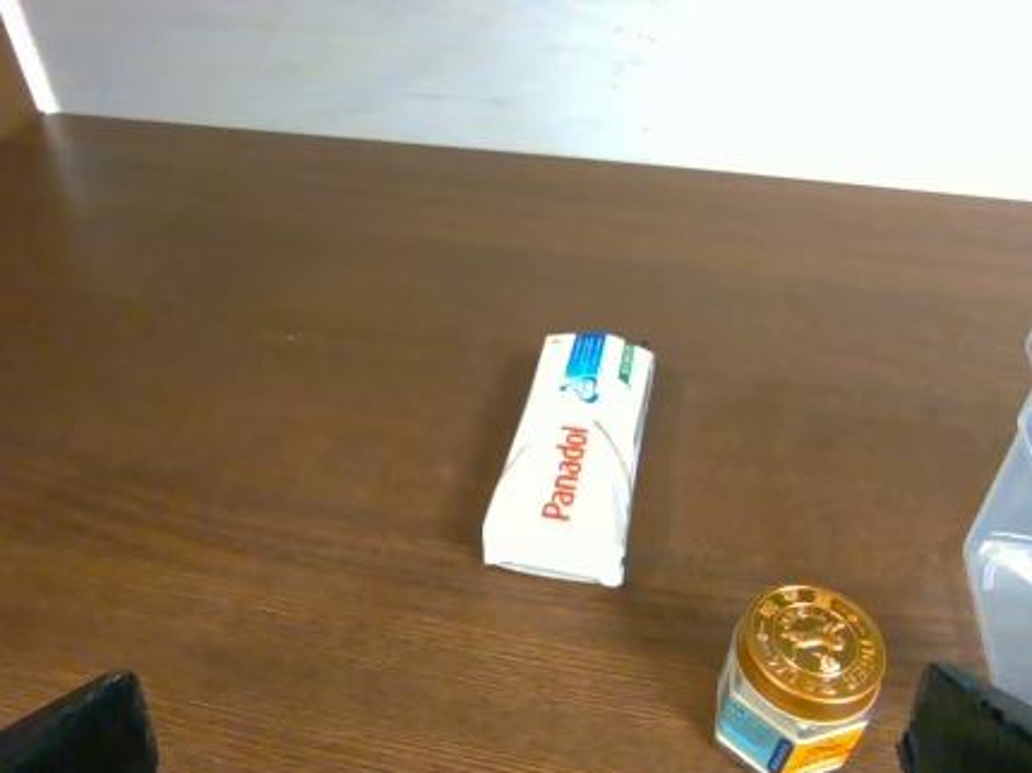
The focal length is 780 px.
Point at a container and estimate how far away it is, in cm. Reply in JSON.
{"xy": [805, 668], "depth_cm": 20.9}
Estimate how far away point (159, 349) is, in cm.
39.9
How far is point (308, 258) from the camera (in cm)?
47.1
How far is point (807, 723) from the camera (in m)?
0.21
